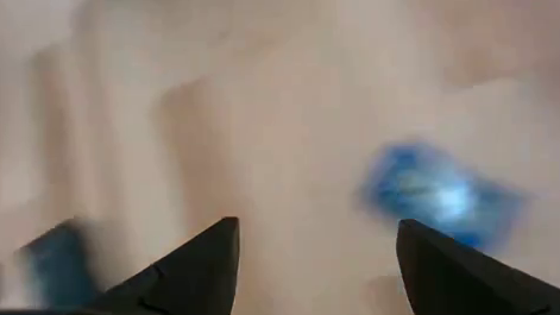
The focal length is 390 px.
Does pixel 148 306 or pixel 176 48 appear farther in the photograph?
pixel 176 48

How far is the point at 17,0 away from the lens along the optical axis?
30.0cm

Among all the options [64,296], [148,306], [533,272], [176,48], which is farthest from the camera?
[176,48]

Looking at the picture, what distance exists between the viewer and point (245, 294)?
19.7 cm

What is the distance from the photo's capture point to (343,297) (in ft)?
0.617

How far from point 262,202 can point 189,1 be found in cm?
15.3

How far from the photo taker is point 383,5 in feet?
0.779

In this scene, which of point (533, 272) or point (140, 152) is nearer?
point (533, 272)

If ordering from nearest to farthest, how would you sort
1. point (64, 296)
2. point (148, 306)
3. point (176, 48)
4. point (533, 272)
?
point (148, 306) → point (533, 272) → point (64, 296) → point (176, 48)

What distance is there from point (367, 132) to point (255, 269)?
96mm

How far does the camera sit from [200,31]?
25.8 centimetres

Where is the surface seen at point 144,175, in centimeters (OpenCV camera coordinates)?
(-8.1, 1.1, 23.1)

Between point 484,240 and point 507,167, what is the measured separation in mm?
40

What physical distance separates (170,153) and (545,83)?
212mm

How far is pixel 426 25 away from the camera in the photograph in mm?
227

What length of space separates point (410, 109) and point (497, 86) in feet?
0.156

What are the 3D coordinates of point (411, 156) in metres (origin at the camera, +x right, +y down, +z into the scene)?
(0.070, -0.001, 0.204)

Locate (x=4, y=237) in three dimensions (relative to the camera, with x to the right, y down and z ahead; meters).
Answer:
(-0.170, 0.049, 0.235)

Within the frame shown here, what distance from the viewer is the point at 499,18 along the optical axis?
22.0 cm

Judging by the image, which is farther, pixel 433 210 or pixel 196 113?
pixel 196 113

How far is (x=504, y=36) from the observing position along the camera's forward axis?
0.709ft

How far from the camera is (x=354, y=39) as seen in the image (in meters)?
0.234

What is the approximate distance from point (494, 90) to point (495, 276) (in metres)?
0.168
